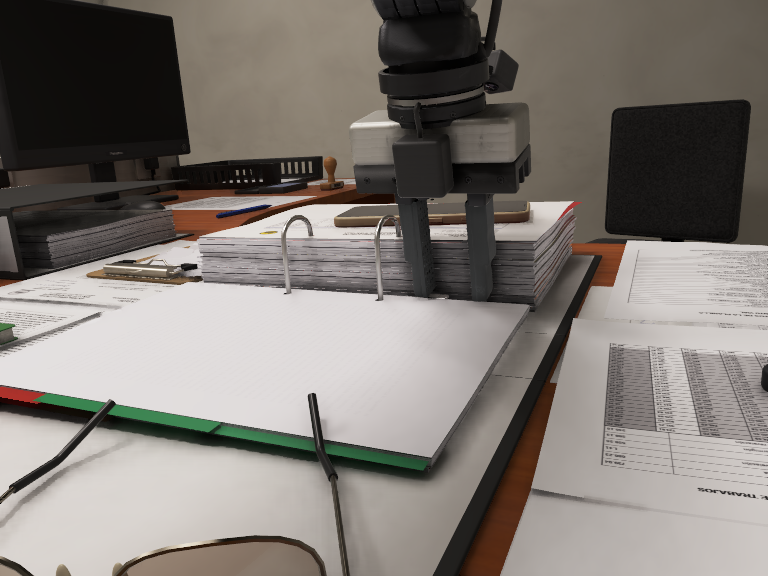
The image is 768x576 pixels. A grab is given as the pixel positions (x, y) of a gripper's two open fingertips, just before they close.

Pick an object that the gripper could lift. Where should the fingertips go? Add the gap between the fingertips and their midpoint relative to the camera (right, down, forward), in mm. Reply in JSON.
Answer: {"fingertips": [[285, 428], [345, 419]], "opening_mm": 27, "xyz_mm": [-31, 61, 287]}

